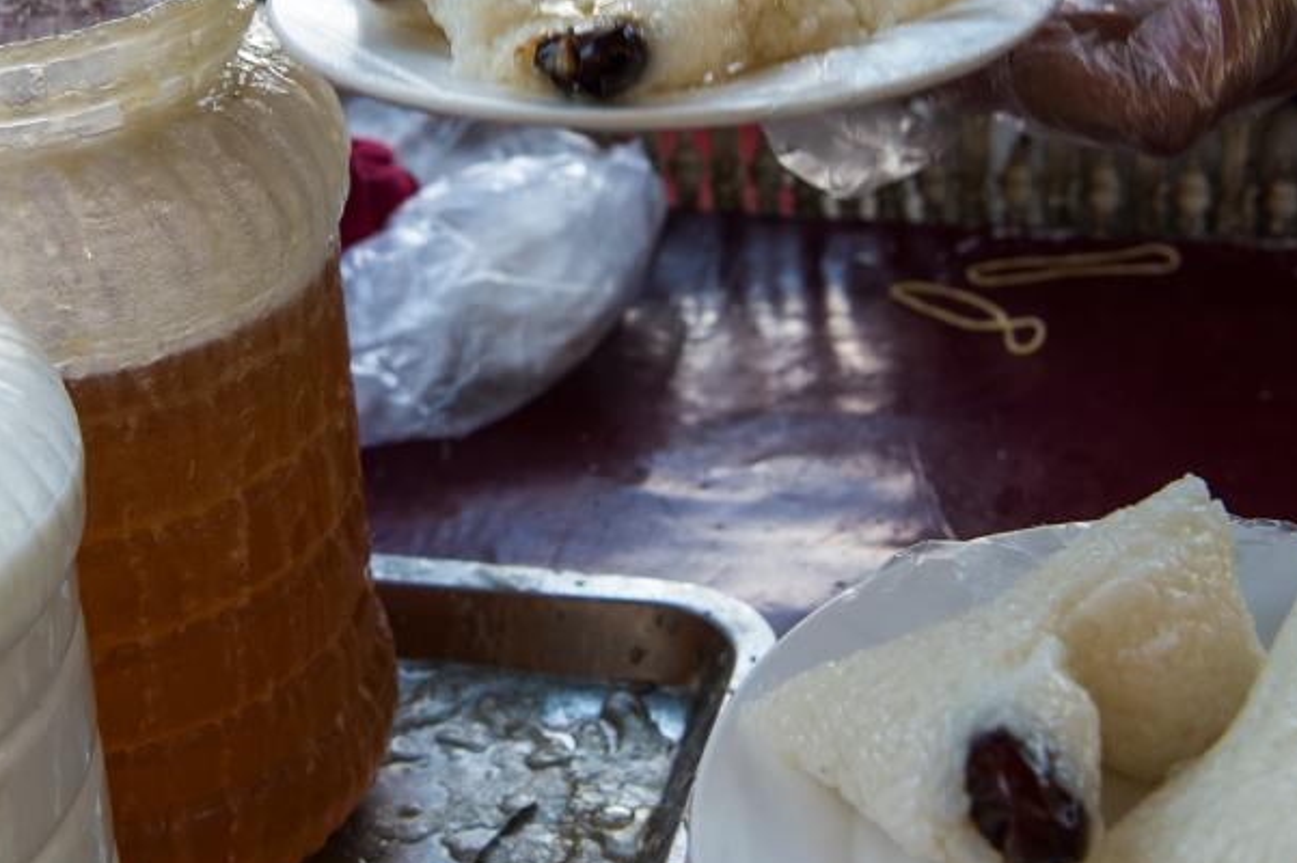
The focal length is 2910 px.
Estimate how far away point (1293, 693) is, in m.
0.521
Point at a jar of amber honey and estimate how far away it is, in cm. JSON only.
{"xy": [139, 313], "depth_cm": 56.9}
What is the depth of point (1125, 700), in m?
0.538
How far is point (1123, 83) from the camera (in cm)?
72.9
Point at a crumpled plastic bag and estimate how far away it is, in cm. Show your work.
Position in the image: (490, 270)
Edge pixels: (361, 439), (592, 143)
Size in the image = sqrt((592 - 361)^2 + (439 - 143)^2) = 375 px
Physical size ≈ 10.9 cm
Depth = focal length * physical size / size in the image = 2910 * 10.9 / 375 = 84.6 cm
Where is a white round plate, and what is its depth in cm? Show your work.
Position in the image: (730, 102)
Edge pixels: (294, 50), (1056, 3)
Size in the image = sqrt((1056 - 294)^2 + (50 - 3)^2) = 763 px
Physical size ≈ 17.1 cm
Depth = focal length * physical size / size in the image = 2910 * 17.1 / 763 = 65.2 cm
